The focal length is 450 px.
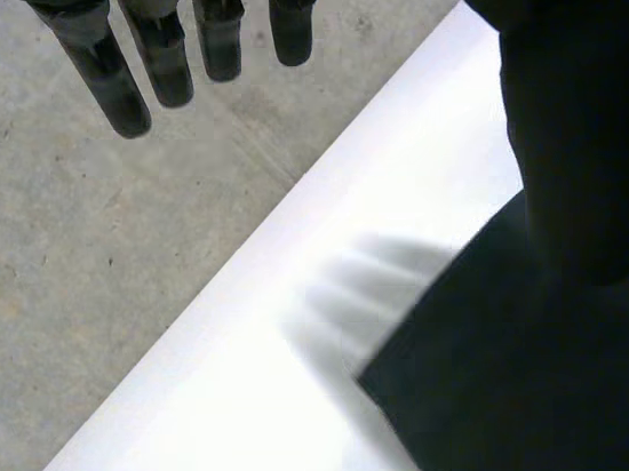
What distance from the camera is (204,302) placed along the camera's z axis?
0.497 metres

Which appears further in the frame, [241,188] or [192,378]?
[241,188]

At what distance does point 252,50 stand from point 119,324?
0.352 metres

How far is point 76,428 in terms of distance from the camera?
1.629 feet

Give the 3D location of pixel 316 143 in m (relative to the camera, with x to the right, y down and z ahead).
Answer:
(0.002, -0.117, 0.569)

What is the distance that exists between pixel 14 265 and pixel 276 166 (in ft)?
1.004

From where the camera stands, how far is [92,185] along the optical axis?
0.479 meters

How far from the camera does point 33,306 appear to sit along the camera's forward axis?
472 millimetres

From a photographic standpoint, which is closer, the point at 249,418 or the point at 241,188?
the point at 249,418

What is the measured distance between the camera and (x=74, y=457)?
44.6 centimetres

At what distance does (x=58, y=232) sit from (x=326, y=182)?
0.293 metres

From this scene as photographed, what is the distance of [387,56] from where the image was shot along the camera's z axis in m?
0.591

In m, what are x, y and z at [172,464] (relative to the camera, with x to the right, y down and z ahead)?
(-0.104, 0.167, 0.323)

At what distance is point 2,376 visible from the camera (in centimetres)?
46.8

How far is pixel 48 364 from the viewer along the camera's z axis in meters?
0.483

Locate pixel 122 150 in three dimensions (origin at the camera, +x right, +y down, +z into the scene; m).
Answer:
(-0.210, -0.094, 0.487)

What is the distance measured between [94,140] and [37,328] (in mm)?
213

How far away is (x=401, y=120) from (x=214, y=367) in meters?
0.312

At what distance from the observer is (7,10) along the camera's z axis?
0.433 meters

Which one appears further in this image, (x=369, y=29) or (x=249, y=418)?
(x=369, y=29)

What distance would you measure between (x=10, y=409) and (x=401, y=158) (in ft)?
1.603
